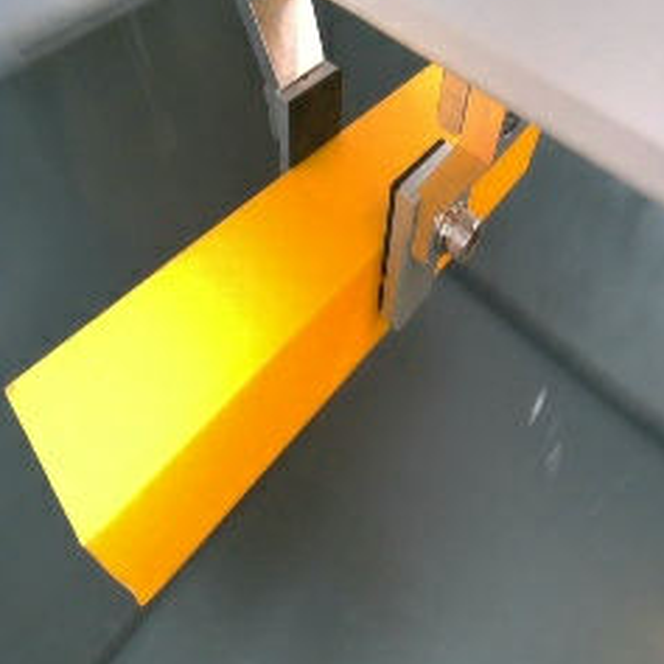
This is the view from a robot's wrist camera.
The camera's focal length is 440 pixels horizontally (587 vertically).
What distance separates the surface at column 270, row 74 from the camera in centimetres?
13.8 cm

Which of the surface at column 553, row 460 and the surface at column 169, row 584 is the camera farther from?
the surface at column 553, row 460

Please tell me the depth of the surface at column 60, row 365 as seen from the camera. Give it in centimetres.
10.8 cm

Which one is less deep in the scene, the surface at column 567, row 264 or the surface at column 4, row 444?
the surface at column 4, row 444

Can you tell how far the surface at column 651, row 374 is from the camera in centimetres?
30.2 cm

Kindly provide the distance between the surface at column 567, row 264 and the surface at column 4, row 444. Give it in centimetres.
35.7 cm

